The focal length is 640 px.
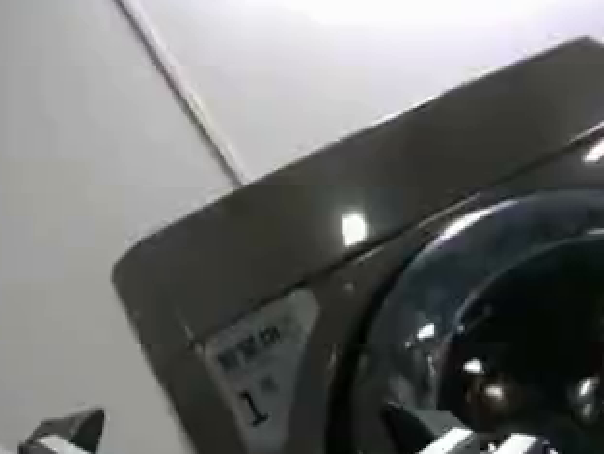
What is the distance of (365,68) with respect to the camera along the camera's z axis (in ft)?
5.717

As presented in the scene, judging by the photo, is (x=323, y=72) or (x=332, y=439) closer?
(x=332, y=439)

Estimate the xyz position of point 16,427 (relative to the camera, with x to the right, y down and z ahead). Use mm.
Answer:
(-585, 411, 1220)

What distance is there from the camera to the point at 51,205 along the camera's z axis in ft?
4.928

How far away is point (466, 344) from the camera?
2.006ft

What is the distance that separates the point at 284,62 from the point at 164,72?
1.066 feet

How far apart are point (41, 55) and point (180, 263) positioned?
1380 millimetres

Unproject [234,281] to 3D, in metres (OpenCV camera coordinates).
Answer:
(-0.069, 0.054, 0.632)

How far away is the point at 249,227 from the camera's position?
26.13 inches

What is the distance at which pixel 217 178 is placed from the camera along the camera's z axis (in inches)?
61.35

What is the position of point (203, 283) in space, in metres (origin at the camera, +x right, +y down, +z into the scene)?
(-0.100, 0.056, 0.632)

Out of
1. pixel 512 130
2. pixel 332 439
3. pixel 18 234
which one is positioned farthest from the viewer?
pixel 18 234

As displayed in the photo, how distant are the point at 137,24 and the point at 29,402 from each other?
1.112 meters

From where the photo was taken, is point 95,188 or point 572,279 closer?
point 572,279

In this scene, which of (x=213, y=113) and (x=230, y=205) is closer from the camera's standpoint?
(x=230, y=205)

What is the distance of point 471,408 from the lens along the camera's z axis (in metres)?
0.601

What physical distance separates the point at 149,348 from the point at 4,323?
88.8 cm

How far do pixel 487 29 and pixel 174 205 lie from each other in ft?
3.179

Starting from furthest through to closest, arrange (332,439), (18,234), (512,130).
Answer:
1. (18,234)
2. (512,130)
3. (332,439)

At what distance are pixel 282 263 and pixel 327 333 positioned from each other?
0.085m

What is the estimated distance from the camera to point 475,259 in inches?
24.90

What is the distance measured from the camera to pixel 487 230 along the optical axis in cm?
64.4

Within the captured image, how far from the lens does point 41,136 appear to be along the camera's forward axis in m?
1.611
